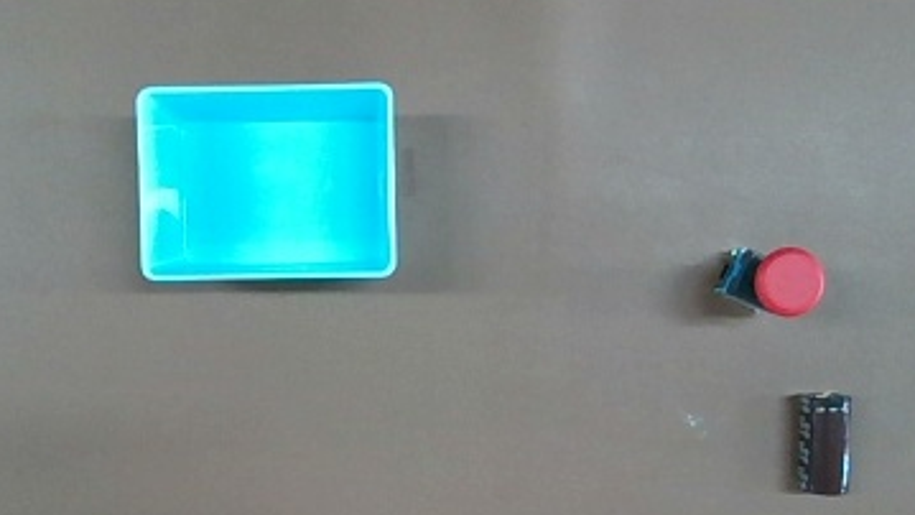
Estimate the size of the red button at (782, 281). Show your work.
Actual size ≈ 3.9 cm
Edges: (755, 281), (824, 281)
Apparent size = 824 − 755 = 69 px
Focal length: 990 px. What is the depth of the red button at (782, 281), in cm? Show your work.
Distance from the camera = focal length × actual size ÷ apparent size = 990 × 3.9 ÷ 69 = 56.0 cm
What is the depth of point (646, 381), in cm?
62.9
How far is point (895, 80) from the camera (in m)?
0.614
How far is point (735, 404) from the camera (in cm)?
62.9
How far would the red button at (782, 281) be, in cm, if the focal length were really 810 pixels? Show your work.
Distance from the camera = focal length × actual size ÷ apparent size = 810 × 3.9 ÷ 69 = 45.8 cm
